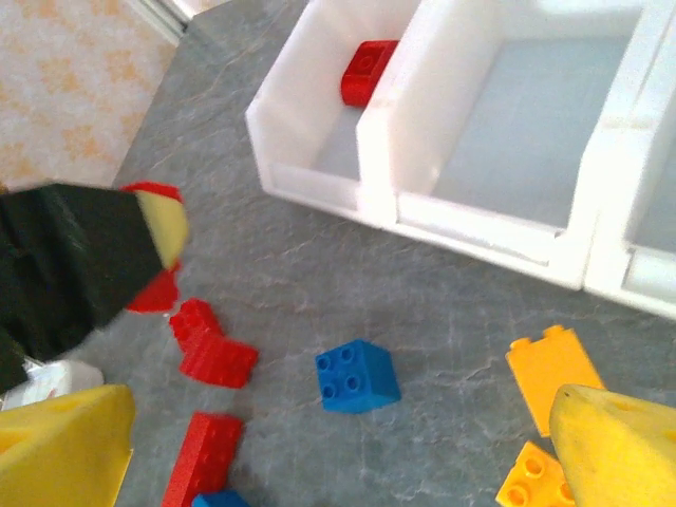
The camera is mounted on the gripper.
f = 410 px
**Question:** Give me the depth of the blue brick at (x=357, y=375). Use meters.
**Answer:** 0.223 meters

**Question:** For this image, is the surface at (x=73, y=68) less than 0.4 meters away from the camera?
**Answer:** no

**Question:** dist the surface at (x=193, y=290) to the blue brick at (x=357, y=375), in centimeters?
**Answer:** 22.5 centimeters

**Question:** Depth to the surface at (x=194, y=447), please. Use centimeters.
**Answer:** 27.6 centimeters

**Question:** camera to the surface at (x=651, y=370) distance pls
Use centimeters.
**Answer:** 19.1 centimeters

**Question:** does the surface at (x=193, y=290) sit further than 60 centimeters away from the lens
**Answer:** no

